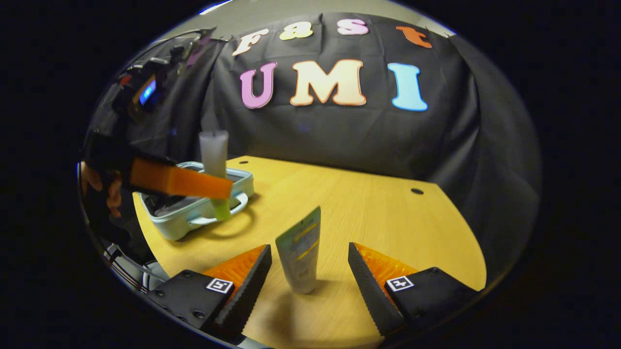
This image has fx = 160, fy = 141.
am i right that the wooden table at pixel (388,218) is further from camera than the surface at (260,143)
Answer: no
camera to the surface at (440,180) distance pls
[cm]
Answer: 61.4 cm
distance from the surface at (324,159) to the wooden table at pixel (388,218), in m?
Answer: 0.514 m
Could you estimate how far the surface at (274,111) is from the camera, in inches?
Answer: 31.1 in
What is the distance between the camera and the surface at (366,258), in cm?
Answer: 10.9 cm
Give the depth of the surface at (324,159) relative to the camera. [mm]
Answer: 809 mm
